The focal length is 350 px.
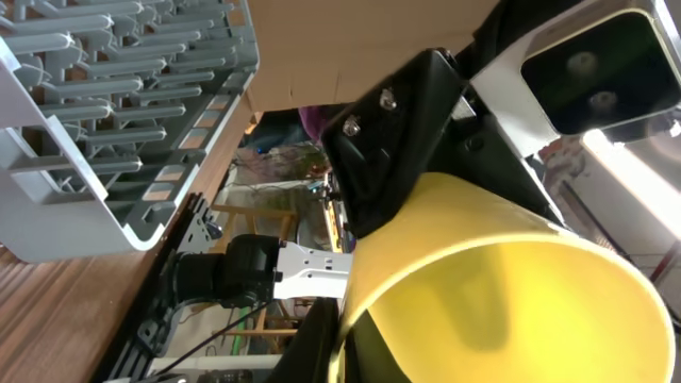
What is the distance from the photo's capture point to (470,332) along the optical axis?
0.124 metres

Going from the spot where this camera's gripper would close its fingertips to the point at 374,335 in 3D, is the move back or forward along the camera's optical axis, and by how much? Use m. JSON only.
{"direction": "back", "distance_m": 0.026}

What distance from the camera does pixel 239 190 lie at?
93.02 inches

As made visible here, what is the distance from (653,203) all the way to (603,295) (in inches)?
90.99

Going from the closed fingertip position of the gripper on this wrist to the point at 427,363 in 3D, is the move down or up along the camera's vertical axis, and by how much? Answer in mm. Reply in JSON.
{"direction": "down", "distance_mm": 27}

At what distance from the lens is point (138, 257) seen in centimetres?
42.5

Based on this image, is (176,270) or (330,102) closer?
(176,270)

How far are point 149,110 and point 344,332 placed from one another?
1.331ft

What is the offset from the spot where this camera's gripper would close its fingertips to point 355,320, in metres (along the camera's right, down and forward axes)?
(0.004, -0.006, -0.021)

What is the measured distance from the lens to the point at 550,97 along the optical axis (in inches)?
5.43

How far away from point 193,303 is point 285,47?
55.5 centimetres

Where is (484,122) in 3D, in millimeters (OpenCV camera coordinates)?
(61, -30, 147)

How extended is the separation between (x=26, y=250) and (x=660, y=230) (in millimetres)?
2828

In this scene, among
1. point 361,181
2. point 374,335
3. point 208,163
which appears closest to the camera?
point 374,335

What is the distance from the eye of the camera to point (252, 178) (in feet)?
8.167

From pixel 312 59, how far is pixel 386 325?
74.2cm

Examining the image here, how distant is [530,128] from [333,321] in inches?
4.87

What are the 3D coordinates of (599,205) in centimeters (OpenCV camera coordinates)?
(190.7, 9.9, 253.2)

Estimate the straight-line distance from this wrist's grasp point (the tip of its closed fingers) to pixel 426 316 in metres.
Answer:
0.052

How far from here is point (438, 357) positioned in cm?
12.2

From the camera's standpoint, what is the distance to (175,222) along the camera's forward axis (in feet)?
1.637

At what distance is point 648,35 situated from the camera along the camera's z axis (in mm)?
112

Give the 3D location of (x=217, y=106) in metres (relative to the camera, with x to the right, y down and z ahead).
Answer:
(-0.176, -0.121, 0.486)

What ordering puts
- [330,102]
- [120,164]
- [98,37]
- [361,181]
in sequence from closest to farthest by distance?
[361,181], [120,164], [98,37], [330,102]

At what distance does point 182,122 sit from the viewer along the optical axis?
0.447 meters

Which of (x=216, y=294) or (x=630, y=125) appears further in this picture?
(x=216, y=294)

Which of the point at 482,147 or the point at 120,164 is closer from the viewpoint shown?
the point at 482,147
